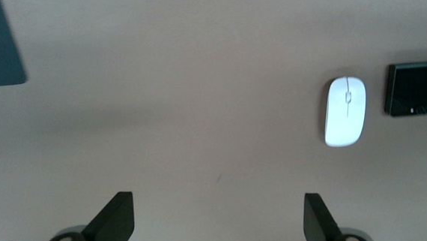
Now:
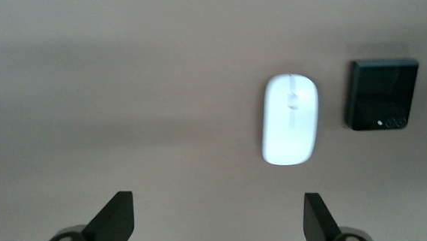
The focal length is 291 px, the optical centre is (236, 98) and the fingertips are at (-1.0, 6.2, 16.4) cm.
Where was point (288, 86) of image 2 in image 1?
[344, 86]
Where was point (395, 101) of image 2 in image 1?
[424, 93]
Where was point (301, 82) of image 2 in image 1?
[354, 82]
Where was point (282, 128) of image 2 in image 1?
[339, 117]
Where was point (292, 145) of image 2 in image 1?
[346, 130]
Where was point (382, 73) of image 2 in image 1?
[413, 73]
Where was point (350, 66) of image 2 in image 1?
[388, 68]
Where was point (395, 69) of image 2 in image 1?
[423, 69]
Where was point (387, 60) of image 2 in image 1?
[417, 63]
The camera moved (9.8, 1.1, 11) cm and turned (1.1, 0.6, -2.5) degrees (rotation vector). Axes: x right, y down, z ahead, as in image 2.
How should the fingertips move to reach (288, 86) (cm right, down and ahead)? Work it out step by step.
Same point in image 1: (344, 86)
Lens distortion: small
With the camera's turn undone = (344, 86) rotated by (-1.1, -0.6, 2.5) degrees = (341, 96)
Parallax in x = 341 - 288 = 53 px
Pixels from centre = 341 - 236 = 105 px
Depth = (focal length * move right - pixels from centre * move ahead) / parallax = (291 * 9.8 - 105 * 11) / 53 = (2851.8 - 1155) / 53 = 1696.8 / 53 = 32.0 cm
Right of the camera = (x - centre x) * depth / focal length = (288 - 236) * 32.0 / 291 = 5.7 cm
Down from the camera = (y - centre y) * depth / focal length = (86 - 98) * 32.0 / 291 = -1.3 cm
From the fingertips = (right, down, depth) - fingertips = (5.7, -1.3, 32.0) - (-1.0, 6.2, 16.4) = (6.7, -7.5, 15.6) cm
Between the fingers? no
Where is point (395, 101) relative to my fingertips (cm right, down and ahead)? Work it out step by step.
Same point in image 1: (424, 93)
Lens distortion: small
With the camera's turn undone = (424, 93) rotated by (-1.1, -0.6, 2.5) degrees = (420, 107)
Parallax in x = 420 - 395 = 25 px
Pixels from centre = 420 - 236 = 184 px
Depth = (focal length * move right - pixels from centre * move ahead) / parallax = (291 * 9.8 - 184 * 11) / 25 = (2851.8 - 2024) / 25 = 827.8 / 25 = 33.1 cm
Right of the camera: about 18.2 cm
Down from the camera: about 0.4 cm
From the fingertips = (right, down, depth) - fingertips = (18.2, 0.4, 33.1) - (-1.0, 6.2, 16.4) = (19.2, -5.8, 16.7) cm
Between the fingers? no
